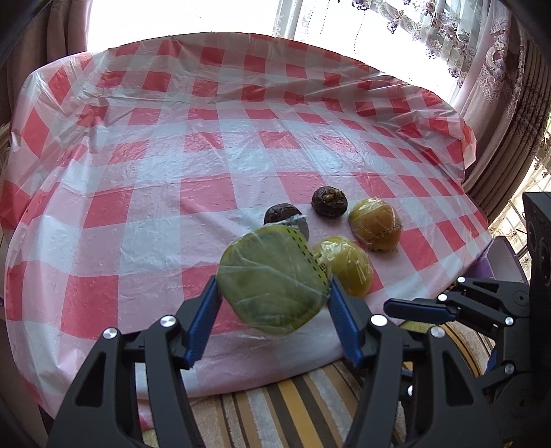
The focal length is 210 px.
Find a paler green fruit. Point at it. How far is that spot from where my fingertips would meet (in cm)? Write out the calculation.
Where the fingertips would meet: pixel (274, 282), depth ≈ 13.1 cm
Paler green fruit: pixel (272, 282), depth ≈ 10.7 cm
Forward = object depth - fingertip depth = 10.7 - 13.1 = -2.4 cm
Right of the fingertips ≈ -0.1 cm
Down from the fingertips ≈ -0.6 cm
Total distance = sqrt(forward^2 + right^2 + down^2) = sqrt((-2.4)^2 + (-0.1)^2 + (-0.6)^2) = 2.5 cm
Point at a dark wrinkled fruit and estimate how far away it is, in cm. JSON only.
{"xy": [330, 203], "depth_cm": 20.6}
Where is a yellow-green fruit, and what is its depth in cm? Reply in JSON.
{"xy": [347, 262], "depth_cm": 15.2}
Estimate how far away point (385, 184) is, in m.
0.289
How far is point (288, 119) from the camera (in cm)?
37.5
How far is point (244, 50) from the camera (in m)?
0.396
